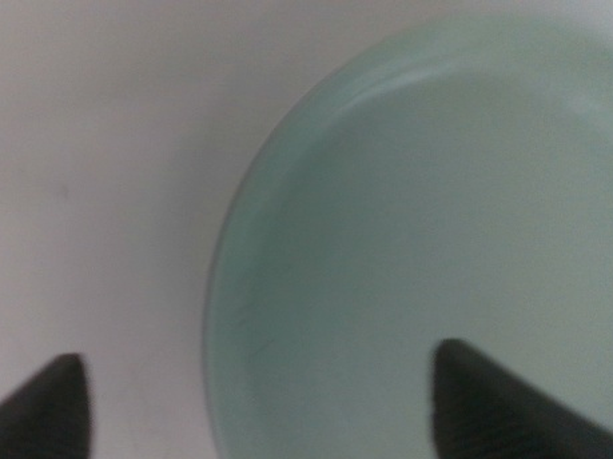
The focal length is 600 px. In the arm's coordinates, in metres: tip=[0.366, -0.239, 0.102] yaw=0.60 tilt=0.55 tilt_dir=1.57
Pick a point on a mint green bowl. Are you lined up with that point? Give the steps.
Mint green bowl: pixel (452, 208)
Spot straight below the gripper: (189, 363)
Offset right in the picture ≈ 0.093 m
Offset up in the picture ≈ 0.047 m
Picture right, in the arm's axes = (cos(yaw), sin(yaw)) = (cos(0.60), sin(0.60)) = (0.825, 0.565)
Picture up, in the arm's axes = (-sin(yaw), cos(yaw)) = (-0.565, 0.825)
Move = offset right × picture right + offset up × picture up = 0.093 × (0.825, 0.565) + 0.047 × (-0.565, 0.825) = (0.050, 0.091) m
Target = tip + move = (0.366, -0.239) + (0.050, 0.091) = (0.416, -0.148) m
Distance to move = √(0.050² + 0.091²) = 0.104 m
Lined up (within 0.02 m)? 0.104 ≥ 0.02, so no
